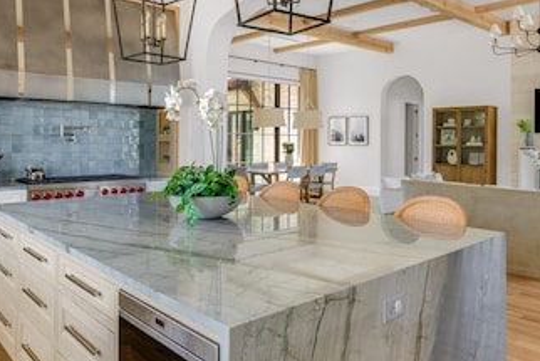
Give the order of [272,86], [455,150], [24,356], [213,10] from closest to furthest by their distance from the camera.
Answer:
[24,356], [213,10], [455,150], [272,86]

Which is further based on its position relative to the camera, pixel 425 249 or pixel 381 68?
pixel 381 68

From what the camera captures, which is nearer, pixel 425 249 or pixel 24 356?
pixel 425 249

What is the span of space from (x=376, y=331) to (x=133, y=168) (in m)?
4.59

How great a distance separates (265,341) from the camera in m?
1.17

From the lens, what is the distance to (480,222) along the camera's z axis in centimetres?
470

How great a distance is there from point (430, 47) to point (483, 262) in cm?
768

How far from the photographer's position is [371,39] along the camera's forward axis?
8.84 metres

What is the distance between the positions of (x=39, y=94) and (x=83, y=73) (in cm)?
48

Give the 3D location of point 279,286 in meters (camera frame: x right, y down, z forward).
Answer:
(0.03, 0.29, 1.38)

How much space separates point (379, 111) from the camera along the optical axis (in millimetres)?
9820

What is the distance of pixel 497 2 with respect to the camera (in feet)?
21.4

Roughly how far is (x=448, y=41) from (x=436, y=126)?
1579 millimetres

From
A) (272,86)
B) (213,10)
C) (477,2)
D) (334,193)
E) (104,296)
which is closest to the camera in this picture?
(104,296)

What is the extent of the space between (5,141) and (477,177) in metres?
6.96

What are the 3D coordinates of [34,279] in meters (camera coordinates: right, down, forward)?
(-1.08, 0.44, 2.28)

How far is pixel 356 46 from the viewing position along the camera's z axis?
8629 mm

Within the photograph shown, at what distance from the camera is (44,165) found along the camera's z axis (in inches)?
195

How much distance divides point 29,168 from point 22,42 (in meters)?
1.23

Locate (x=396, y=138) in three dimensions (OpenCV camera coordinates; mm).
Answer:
(2769, -935, 10286)

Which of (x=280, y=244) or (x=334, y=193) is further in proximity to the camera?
(x=334, y=193)

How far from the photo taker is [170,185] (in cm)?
241

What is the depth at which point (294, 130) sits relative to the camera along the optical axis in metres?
10.9
